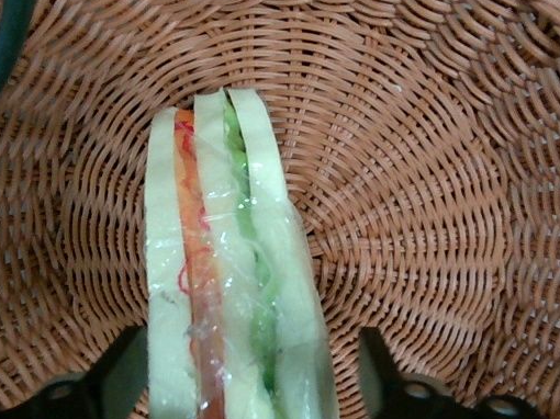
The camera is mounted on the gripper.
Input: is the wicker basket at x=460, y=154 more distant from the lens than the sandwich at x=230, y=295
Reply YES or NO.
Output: YES
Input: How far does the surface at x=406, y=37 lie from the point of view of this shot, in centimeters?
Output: 17.8
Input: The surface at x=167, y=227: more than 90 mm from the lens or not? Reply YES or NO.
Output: YES
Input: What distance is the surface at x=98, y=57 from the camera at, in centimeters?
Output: 18.2
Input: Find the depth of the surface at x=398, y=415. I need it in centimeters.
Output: 10.0
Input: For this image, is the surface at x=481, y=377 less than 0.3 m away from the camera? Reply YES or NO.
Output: YES
